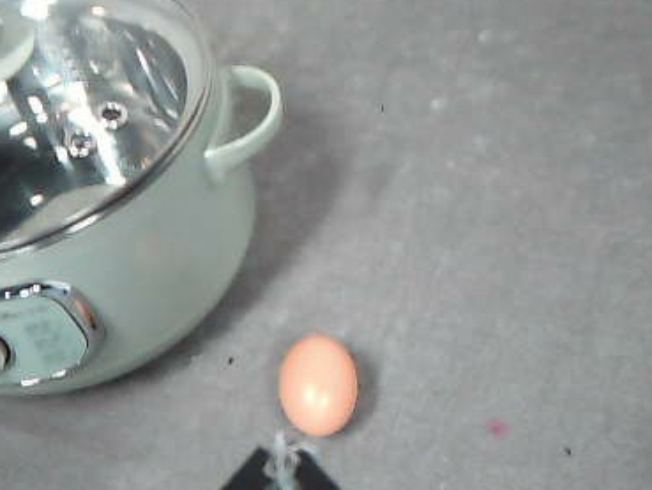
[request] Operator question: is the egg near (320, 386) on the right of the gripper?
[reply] Yes
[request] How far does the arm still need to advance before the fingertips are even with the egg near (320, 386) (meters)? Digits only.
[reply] 0.256
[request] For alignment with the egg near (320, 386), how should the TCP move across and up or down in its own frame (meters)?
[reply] right 0.018; down 0.114
